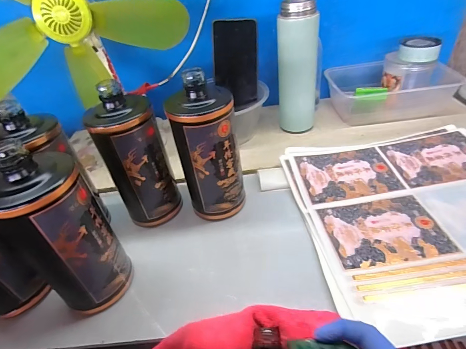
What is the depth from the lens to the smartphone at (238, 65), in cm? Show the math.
Edges: (235, 19), (237, 110)
Actual span across the line of sight ≈ 15.7 cm
Apparent span = √((237 − 235)² + (110 − 19)²) = 91 px
Focal length ≈ 300 px
Distance from the camera = focal length × actual span ÷ apparent span = 300 × 15.7 ÷ 91 = 51.8 cm
